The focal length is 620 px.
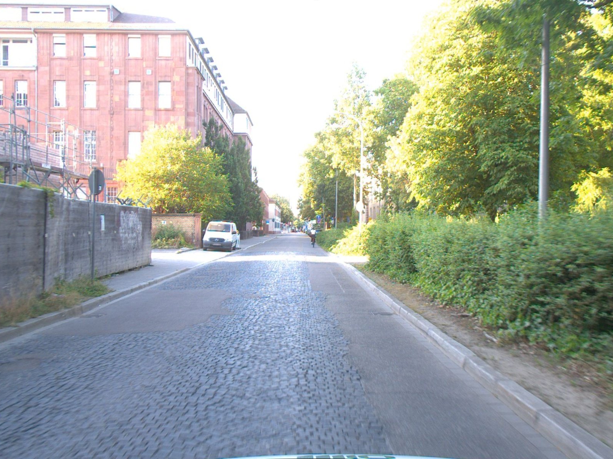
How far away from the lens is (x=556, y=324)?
7.74 metres

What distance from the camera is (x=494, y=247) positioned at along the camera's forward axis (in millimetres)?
9701

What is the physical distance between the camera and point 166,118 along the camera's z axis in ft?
179

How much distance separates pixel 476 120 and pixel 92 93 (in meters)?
40.9

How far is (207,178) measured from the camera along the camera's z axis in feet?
143

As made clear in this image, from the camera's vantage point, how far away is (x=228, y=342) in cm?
886

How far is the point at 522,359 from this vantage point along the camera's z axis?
738 centimetres

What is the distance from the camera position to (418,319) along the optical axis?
34.8 feet

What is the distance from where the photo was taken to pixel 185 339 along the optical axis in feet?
30.3

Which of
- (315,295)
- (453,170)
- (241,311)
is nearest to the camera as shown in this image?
(241,311)

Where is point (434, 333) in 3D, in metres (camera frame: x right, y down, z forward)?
(1.93, 1.50, 9.31)

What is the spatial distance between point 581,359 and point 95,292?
439 inches

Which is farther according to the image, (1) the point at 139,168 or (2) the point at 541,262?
(1) the point at 139,168

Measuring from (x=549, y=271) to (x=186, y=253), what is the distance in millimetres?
32329

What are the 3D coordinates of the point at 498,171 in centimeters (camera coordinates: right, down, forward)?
(744, -215, 2387)

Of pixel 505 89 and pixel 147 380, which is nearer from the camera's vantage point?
pixel 147 380

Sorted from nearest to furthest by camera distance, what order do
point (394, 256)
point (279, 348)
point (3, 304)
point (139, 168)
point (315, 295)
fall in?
point (279, 348), point (3, 304), point (315, 295), point (394, 256), point (139, 168)

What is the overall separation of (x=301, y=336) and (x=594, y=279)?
445 cm

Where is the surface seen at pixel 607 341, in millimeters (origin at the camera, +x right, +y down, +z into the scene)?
(3334, 1184, 6834)

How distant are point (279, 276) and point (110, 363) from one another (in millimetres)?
13945

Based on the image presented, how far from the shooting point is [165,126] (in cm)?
5450

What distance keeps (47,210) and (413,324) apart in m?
7.28
